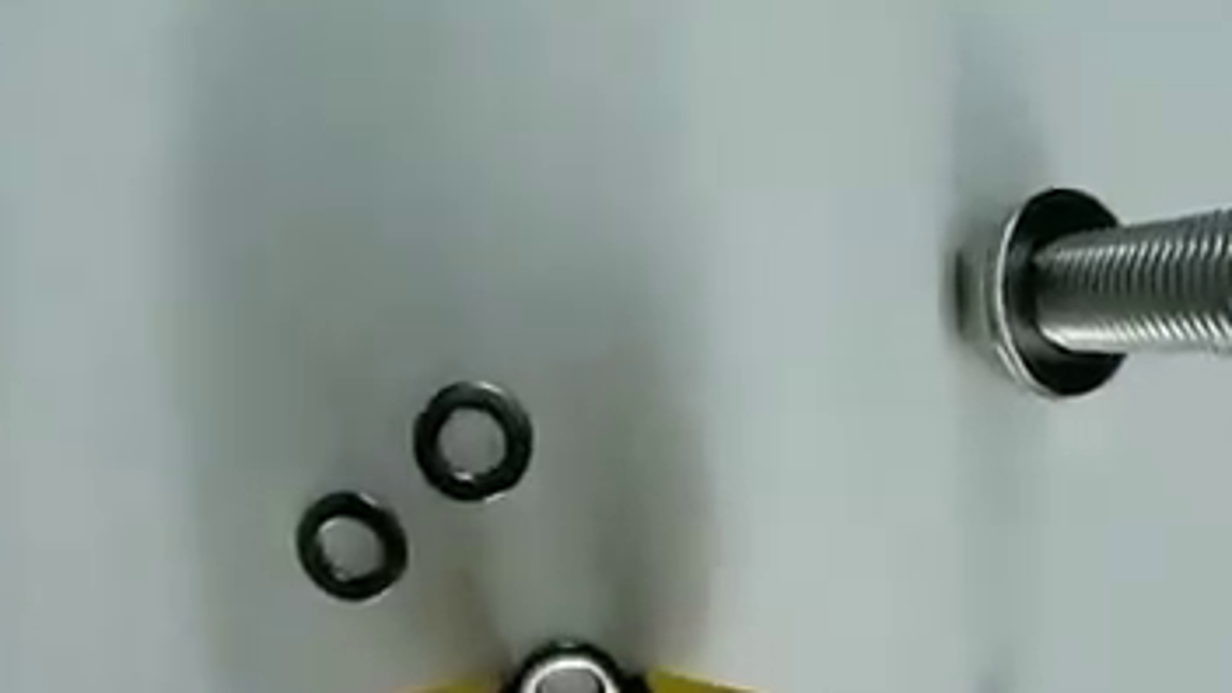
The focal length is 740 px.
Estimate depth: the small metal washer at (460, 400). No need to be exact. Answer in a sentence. The distance from the camera to the small metal washer at (460, 400) is 119 mm.
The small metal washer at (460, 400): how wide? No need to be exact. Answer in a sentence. From the image, the width of the small metal washer at (460, 400) is estimated at 19 mm.
